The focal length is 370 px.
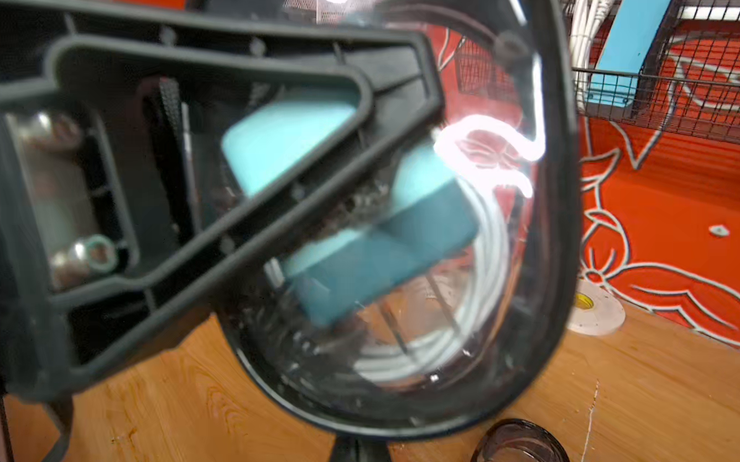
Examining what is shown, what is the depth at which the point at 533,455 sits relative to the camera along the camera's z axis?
377 millimetres

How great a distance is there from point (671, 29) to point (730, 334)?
1.353 feet

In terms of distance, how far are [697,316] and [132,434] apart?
770 mm

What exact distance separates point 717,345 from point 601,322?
15.4 cm

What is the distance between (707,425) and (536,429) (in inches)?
8.52

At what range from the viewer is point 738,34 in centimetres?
45.8

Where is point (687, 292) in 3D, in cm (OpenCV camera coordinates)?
(48.3, 8.7, 57.9)

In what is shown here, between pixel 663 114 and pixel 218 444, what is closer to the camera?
pixel 218 444

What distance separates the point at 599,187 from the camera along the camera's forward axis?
2.032 feet

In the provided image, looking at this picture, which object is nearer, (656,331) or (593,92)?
(593,92)

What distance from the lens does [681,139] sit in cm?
53.5

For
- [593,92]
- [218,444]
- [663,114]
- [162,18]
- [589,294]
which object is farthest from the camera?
[589,294]

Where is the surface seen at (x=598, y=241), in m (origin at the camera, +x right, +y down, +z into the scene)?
(0.388, 0.016, 0.643)

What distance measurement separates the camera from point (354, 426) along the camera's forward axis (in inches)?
3.32

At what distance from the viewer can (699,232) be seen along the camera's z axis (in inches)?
21.62

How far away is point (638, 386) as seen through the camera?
0.464 metres

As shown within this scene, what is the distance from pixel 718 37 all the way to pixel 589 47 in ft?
0.510

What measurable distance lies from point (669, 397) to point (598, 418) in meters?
0.106

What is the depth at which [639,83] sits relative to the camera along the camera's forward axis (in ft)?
1.358

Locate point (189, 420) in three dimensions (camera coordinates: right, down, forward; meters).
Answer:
(-0.190, 0.185, 0.386)

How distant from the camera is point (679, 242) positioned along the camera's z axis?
0.568 m

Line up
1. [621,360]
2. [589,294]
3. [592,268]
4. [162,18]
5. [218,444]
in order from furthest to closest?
[592,268]
[589,294]
[621,360]
[218,444]
[162,18]

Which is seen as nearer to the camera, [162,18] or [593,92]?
[162,18]
